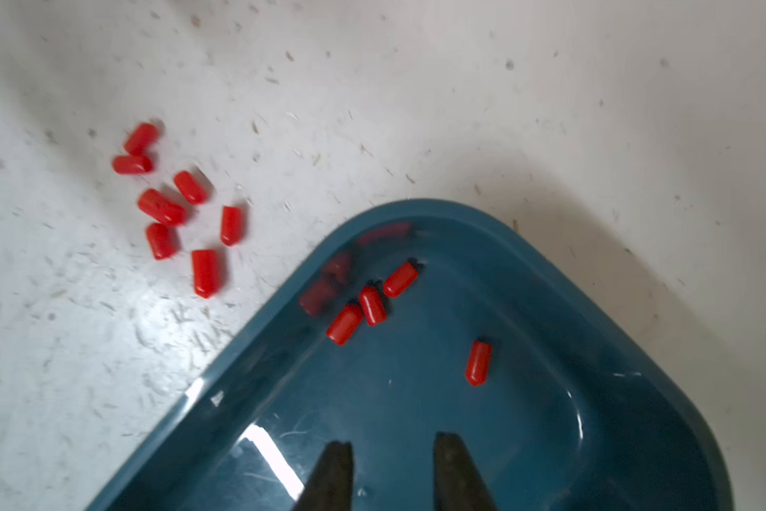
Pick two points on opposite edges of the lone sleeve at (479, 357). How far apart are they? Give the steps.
Actual size ≈ 2.1 cm
Edge pixels: (473, 385), (483, 342)
Size in the image = √((483 - 473)² + (385 - 342)²) = 44 px
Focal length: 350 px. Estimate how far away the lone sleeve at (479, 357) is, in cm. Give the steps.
Depth = focal length · actual size / size in the image = 350 · 2.1 / 44 = 16.7 cm
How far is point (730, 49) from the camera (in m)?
0.189
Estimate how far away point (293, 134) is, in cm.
18.8
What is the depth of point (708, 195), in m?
0.186
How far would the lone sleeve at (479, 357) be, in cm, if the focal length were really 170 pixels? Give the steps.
Depth = focal length · actual size / size in the image = 170 · 2.1 / 44 = 8.1 cm
